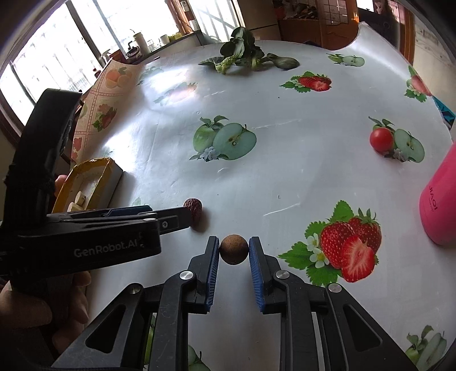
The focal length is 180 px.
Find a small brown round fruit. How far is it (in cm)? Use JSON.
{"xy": [234, 249], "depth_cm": 11.4}
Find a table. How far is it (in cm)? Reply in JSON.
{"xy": [285, 177], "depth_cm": 17.6}
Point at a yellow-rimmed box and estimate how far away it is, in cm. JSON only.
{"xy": [85, 177], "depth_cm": 30.9}
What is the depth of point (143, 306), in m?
0.060
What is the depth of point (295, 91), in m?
0.231
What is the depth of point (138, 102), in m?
0.335
